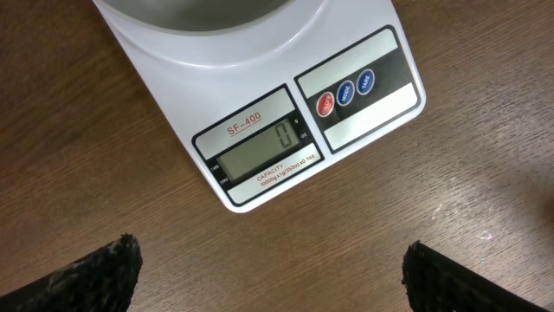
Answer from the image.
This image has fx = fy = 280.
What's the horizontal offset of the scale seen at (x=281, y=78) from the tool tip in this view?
0.3 cm to the right
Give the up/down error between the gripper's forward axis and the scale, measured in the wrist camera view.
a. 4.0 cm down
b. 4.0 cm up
b
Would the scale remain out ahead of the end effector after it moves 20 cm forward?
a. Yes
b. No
b
